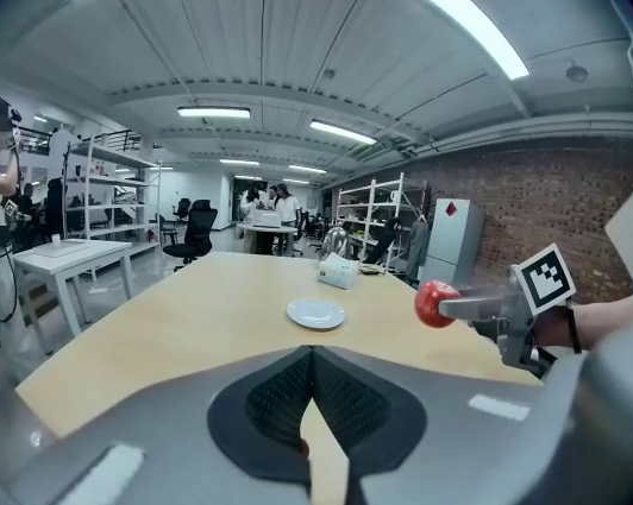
In this picture, how far from the camera is the spot at <339, 156>? Report lengths in meters. Number only. -> 4.56
In this picture, how far from the camera is the spot at <446, 169>? Report lengths in meters. Number only. -> 2.68
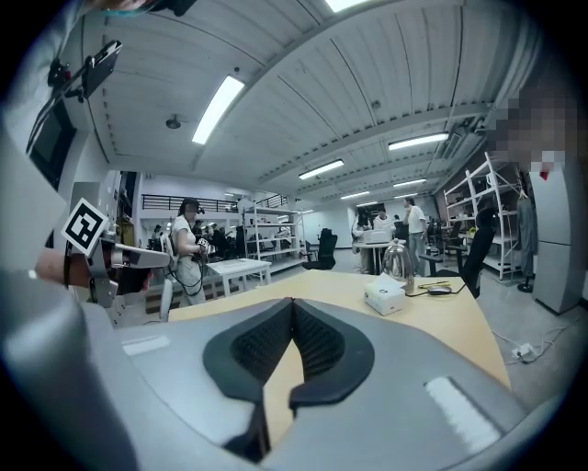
In this picture, how far from the camera is the spot at <313, 126>? Report lengths in meters. Number only. -> 2.06
In this picture, how far from the camera is the spot at <197, 191>? Report lengths in meters. Number only. -> 6.23
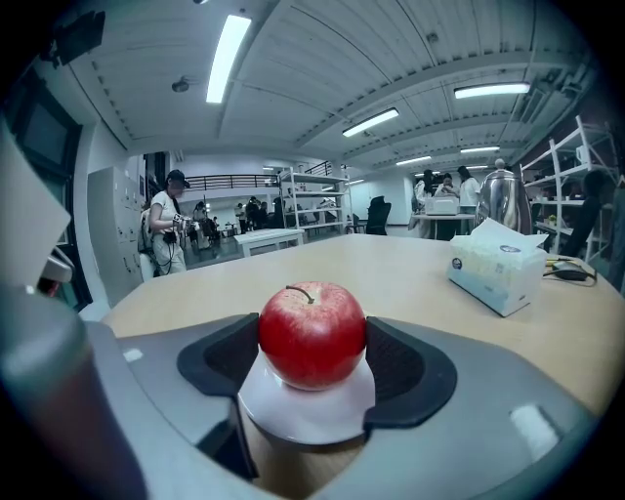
In this picture, how far from the camera is the spot at <371, 243>? Report lengths in meters. Number only. -> 0.55
In this picture, how far from the camera is the spot at <353, 219>? Report lengths in meters. Number only. -> 4.21
